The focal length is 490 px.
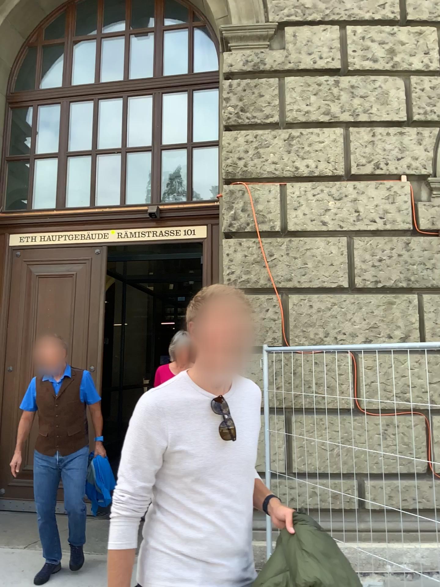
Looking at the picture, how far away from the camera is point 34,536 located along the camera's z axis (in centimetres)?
464

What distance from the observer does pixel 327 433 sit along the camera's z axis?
13.1 ft

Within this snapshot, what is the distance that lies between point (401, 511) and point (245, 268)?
2340mm

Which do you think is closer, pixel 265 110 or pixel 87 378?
pixel 87 378

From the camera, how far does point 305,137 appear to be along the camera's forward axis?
443 centimetres

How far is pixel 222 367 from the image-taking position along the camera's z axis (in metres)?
1.59

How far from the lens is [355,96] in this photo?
4473mm

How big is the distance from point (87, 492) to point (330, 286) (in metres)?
2.56

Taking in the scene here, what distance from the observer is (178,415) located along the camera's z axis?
152 cm

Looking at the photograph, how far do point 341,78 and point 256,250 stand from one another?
180cm

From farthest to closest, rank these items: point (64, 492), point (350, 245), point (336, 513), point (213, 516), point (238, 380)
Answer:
point (350, 245) → point (336, 513) → point (64, 492) → point (238, 380) → point (213, 516)

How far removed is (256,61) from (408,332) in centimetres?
282

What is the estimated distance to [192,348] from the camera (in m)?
1.60

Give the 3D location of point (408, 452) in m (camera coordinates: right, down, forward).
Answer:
(1.52, 1.30, 3.96)

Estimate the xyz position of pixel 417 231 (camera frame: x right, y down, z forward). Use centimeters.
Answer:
(172, -53, 427)

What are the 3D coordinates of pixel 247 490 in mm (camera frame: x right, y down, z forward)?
(86, 646, 1586)

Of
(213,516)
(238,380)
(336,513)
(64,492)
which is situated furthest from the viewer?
(336,513)

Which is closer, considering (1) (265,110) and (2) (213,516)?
(2) (213,516)

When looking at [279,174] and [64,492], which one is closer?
[64,492]

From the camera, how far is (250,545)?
153 cm

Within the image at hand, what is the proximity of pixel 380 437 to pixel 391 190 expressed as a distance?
2132mm

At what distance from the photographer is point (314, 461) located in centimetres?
398

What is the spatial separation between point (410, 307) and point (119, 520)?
11.0 feet
